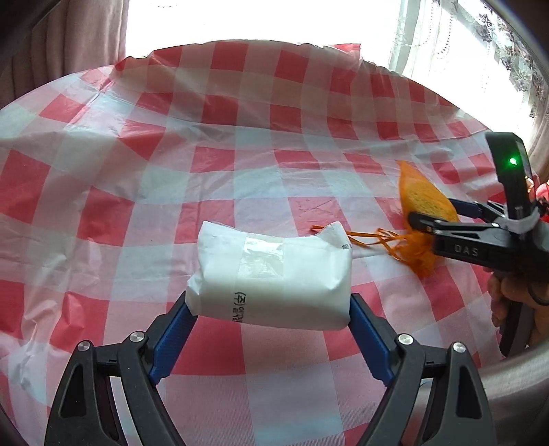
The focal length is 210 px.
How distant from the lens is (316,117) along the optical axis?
336 millimetres

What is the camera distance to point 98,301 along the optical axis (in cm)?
12.7

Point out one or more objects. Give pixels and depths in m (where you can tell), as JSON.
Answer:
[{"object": "lace curtain", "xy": [497, 51]}, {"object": "thin red-and-white checked tablecloth", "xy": [137, 171], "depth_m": 0.197}, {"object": "pinkish drape", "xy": [69, 34]}, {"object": "white paper-wrapped packet", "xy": [274, 274], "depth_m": 0.095}]

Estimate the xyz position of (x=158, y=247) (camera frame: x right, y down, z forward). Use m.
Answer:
(-0.100, 0.010, 0.169)

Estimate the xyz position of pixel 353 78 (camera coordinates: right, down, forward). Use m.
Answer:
(0.159, -0.305, 0.299)

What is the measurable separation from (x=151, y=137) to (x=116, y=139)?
48 millimetres

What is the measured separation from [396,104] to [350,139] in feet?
0.515

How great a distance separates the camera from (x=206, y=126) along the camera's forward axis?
282mm

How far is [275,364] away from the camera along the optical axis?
119 millimetres

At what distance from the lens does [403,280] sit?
0.539 ft

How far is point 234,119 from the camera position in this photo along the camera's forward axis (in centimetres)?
29.6

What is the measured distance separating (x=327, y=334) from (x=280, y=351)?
0.035m

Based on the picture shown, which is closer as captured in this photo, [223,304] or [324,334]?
[223,304]

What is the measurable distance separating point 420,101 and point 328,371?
541 millimetres

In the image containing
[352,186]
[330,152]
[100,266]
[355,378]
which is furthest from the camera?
[330,152]

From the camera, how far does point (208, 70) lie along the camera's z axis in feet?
0.843

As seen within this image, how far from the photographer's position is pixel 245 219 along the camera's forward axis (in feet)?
0.648

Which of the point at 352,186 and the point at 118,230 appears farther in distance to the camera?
the point at 352,186
